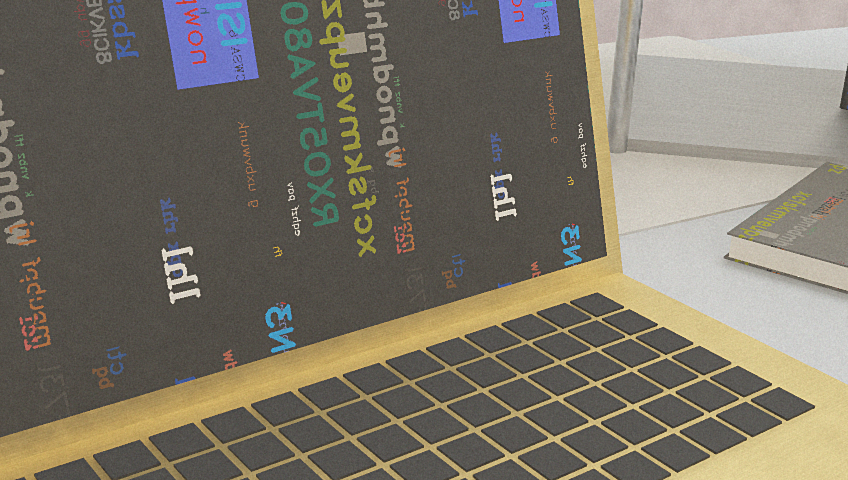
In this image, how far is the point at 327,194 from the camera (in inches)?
16.69

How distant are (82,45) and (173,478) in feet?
0.462

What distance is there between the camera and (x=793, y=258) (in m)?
0.540

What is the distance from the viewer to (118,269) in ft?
1.243

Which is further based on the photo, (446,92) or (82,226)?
(446,92)

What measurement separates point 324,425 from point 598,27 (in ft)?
3.429

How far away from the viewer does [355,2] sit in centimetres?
42.6

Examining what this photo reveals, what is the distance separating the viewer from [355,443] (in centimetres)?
38.0

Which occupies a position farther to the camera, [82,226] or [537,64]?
[537,64]

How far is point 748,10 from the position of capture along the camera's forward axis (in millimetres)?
1448

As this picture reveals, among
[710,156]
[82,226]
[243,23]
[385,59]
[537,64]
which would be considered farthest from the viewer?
[710,156]

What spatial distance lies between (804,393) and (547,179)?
5.38 inches

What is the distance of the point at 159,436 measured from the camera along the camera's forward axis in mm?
378

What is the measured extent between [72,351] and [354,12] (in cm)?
15.9

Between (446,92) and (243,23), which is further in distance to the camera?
(446,92)

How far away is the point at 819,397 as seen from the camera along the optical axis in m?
0.419

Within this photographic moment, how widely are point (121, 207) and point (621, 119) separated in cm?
39.1

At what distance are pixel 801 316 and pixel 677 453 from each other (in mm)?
157

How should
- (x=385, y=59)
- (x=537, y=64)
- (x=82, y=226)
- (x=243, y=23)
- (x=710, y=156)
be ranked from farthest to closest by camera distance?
(x=710, y=156) → (x=537, y=64) → (x=385, y=59) → (x=243, y=23) → (x=82, y=226)

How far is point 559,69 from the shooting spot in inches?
19.16

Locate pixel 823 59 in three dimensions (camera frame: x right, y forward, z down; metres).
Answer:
(0.335, 0.959, -0.151)

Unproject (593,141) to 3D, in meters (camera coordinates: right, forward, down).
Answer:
(0.074, 0.501, -0.043)

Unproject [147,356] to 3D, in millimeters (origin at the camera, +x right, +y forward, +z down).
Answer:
(-93, 387, 39)
